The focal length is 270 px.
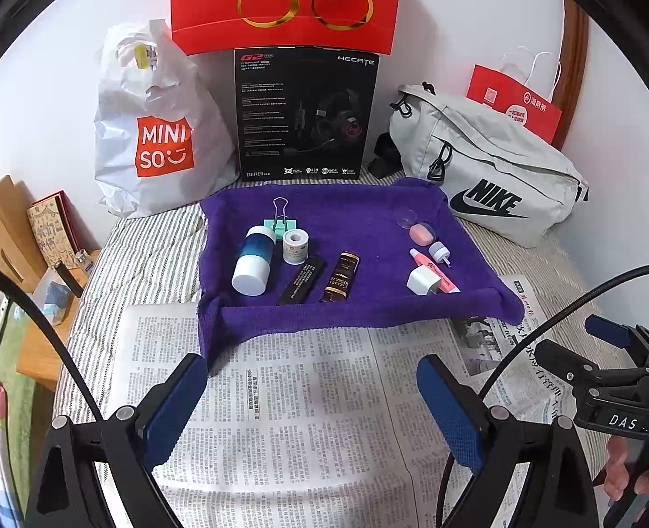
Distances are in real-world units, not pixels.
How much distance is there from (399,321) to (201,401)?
20.7 cm

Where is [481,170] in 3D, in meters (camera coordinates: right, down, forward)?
(0.247, -0.150, 0.350)

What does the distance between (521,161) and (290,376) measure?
469mm

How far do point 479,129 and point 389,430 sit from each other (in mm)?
438

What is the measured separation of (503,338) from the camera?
26.6 centimetres

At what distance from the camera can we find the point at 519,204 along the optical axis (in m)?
0.345

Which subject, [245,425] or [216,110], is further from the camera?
[216,110]

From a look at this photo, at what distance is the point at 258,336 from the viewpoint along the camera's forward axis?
0.248 meters

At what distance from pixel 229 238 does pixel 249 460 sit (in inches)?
9.68

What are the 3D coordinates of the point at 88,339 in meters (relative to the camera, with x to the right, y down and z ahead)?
(-0.278, 0.083, 0.214)

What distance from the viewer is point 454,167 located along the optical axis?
36.1 cm

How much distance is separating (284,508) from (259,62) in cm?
49.6

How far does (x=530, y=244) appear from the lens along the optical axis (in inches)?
15.32

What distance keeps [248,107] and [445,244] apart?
352 mm

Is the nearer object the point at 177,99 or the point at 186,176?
the point at 177,99

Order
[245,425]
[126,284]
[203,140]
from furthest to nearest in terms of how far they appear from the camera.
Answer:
[203,140] > [126,284] > [245,425]

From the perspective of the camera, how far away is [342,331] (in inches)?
10.28

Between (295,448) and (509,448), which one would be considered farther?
(295,448)

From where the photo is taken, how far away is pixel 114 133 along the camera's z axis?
254mm

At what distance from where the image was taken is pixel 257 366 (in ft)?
0.745

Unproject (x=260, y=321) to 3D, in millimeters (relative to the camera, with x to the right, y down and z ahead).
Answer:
(-57, 51, 230)

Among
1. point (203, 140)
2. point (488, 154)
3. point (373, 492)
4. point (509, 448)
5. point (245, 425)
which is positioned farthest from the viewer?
point (488, 154)

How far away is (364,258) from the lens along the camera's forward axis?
327mm
